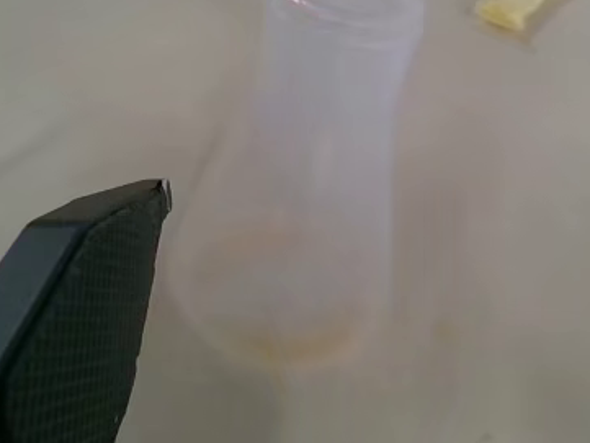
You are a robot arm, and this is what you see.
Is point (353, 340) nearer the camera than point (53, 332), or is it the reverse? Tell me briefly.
Point (53, 332) is the nearer one.

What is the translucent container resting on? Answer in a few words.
A pale, plain surface.

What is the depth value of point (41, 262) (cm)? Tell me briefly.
Point (41, 262) sits about 7 cm away.

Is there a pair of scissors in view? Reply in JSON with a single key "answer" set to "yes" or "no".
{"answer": "no"}

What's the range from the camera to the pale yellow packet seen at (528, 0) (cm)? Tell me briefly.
That's 58 cm.

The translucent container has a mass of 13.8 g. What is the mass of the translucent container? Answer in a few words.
13.8 g

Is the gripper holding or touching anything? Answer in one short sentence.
No, the gripper isn't visibly holding or touching anything.

